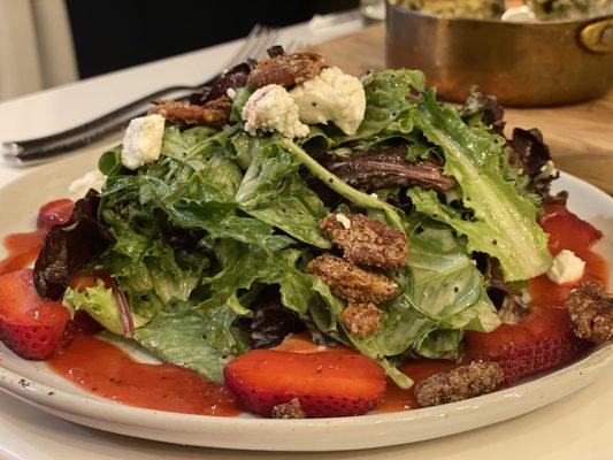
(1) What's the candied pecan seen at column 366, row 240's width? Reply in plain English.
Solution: Around 0.5 inches, I'd say.
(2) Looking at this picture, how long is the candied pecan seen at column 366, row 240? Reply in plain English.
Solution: close to 1.1 inches
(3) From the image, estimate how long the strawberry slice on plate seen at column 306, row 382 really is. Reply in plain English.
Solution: About 1.6 inches, I think.
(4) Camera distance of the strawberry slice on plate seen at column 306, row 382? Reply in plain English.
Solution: I'd estimate 11.9 inches.
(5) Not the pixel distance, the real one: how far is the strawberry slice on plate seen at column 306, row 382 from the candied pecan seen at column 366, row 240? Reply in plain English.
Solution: Just about 2.1 inches.
